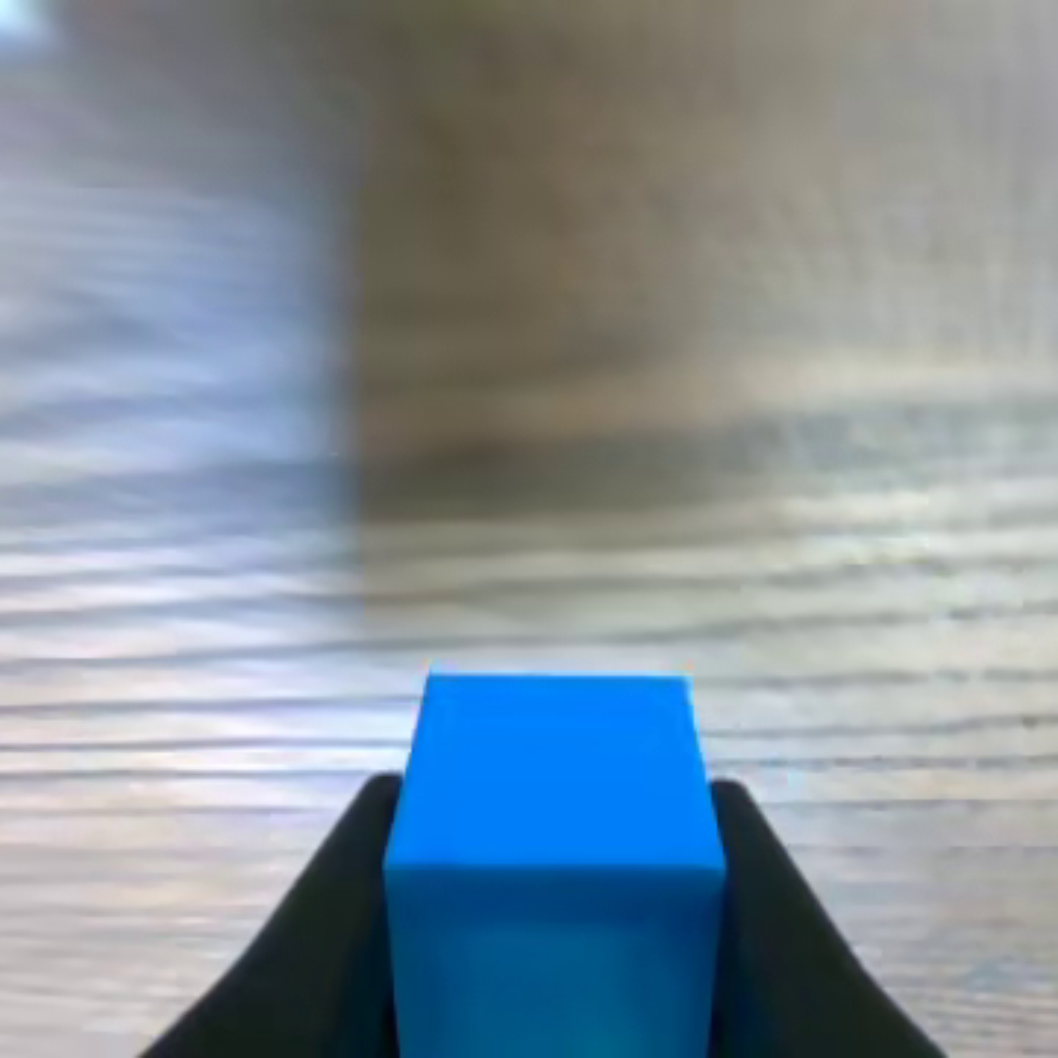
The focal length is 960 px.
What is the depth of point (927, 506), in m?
0.133
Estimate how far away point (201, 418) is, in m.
0.128
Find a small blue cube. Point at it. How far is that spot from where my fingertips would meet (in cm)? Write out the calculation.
Where the fingertips would meet: at (557, 825), depth: about 9.8 cm
Small blue cube: at (556, 841), depth: about 7.7 cm
Ahead = object depth - fingertip depth = 7.7 - 9.8 = -2.1 cm
Right of the fingertips: about 0.0 cm
Down from the fingertips: about -0.5 cm
Straight-line distance = sqrt(ahead^2 + right^2 + down^2) = sqrt((-2.1)^2 + 0.0^2 + (-0.5)^2) = 2.2 cm
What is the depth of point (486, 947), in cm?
7.5
